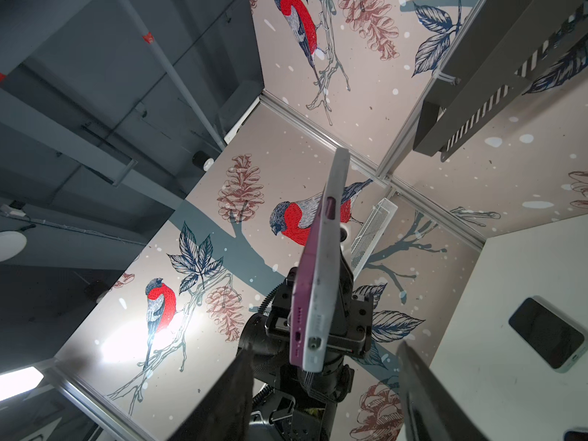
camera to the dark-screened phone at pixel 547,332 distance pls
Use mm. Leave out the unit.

451

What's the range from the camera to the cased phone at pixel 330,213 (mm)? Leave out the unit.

135

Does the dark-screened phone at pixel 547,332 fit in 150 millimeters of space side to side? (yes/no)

yes

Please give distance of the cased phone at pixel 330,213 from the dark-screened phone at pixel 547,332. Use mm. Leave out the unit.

549

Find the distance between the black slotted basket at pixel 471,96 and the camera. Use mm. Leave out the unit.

316

